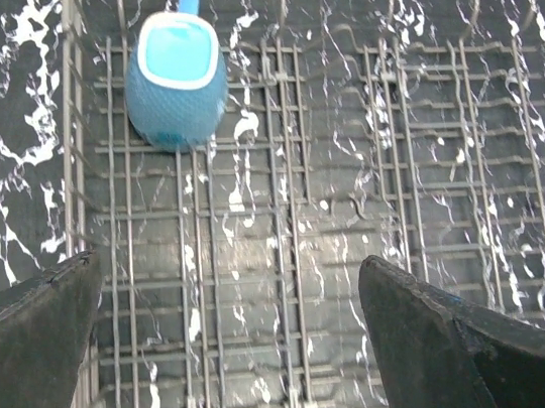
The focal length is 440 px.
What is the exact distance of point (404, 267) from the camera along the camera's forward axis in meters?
0.41

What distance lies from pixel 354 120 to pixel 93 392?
32.9 centimetres

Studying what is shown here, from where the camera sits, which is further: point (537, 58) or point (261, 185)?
point (537, 58)

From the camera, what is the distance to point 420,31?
452 mm

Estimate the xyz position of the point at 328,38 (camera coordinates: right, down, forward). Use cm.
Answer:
(5.3, -16.0, 42.9)

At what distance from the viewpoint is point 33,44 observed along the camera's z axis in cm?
36.7

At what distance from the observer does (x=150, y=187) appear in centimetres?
36.9

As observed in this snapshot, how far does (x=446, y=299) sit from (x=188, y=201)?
0.29 m

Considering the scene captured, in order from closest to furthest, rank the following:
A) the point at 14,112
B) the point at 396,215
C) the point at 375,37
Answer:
the point at 14,112
the point at 396,215
the point at 375,37

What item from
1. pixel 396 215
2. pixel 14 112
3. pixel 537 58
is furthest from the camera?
pixel 537 58

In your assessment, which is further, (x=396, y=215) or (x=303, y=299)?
(x=396, y=215)

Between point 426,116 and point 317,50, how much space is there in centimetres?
12.3

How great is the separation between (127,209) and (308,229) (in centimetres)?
15.8

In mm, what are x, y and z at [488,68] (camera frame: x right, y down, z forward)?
(218, -138, 461)

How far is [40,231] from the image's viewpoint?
344 mm

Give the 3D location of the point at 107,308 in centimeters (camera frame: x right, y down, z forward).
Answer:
(-13.6, 8.6, 34.6)

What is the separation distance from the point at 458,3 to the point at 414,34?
0.214ft

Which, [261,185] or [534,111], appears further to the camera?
[534,111]

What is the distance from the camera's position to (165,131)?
12.60 inches

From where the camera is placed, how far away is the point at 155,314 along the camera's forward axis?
0.35 meters

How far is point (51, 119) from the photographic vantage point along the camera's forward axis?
0.36 metres

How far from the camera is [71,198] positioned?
0.35 metres

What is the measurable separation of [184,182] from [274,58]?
146mm
